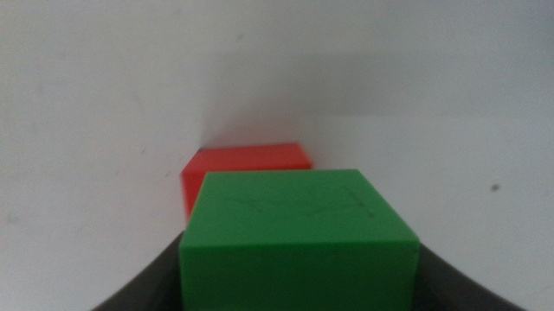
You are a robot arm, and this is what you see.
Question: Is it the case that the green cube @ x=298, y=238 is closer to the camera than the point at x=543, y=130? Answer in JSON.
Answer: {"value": true}

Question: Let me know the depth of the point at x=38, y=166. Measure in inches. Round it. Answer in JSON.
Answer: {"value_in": 8}

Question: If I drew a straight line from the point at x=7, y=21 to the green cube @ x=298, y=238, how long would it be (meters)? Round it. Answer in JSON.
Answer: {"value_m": 0.17}

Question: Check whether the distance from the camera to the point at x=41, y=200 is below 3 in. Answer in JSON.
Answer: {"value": false}

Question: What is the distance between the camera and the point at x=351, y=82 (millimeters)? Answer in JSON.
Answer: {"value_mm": 197}

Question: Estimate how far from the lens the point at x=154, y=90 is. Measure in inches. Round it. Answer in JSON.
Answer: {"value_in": 7}

